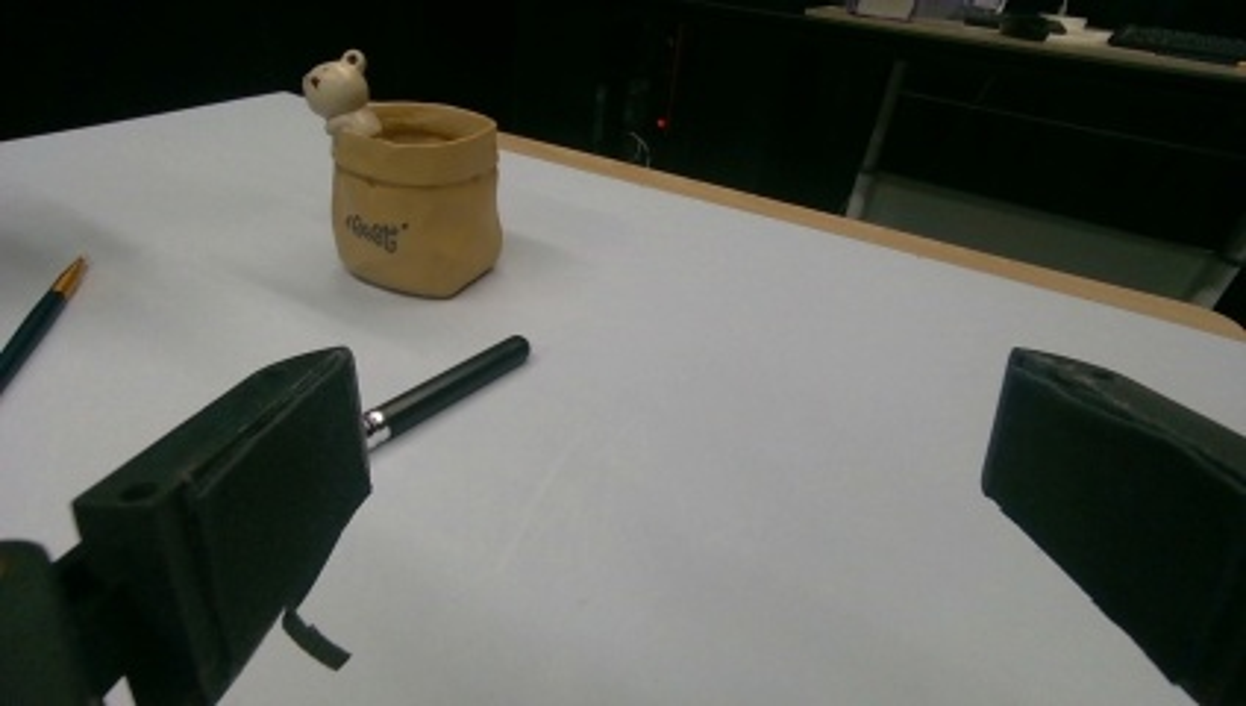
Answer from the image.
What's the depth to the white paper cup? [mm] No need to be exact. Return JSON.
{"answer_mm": null}
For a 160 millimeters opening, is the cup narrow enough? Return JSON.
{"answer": true}
